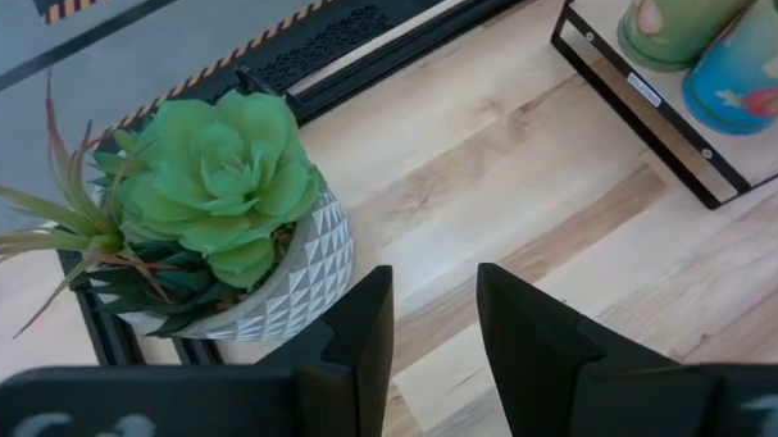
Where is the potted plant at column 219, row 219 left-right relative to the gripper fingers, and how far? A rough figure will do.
Left 9 centimeters.
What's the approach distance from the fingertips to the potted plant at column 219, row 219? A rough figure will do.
Approximately 8 centimeters.
